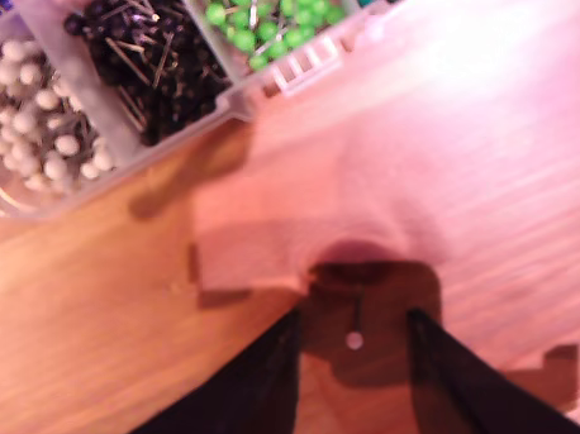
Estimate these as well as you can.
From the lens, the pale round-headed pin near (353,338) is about 134 millimeters away.
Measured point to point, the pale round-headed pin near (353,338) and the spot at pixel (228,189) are 45 millimeters apart.
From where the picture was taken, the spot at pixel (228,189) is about 126 millimeters away.
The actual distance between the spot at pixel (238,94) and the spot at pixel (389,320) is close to 64 millimeters.
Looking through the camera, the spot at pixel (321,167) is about 125 millimeters away.
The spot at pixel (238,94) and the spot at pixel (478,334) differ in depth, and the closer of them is the spot at pixel (238,94).
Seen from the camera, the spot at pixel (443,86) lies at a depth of 120 millimeters.
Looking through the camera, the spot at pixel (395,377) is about 137 millimeters away.
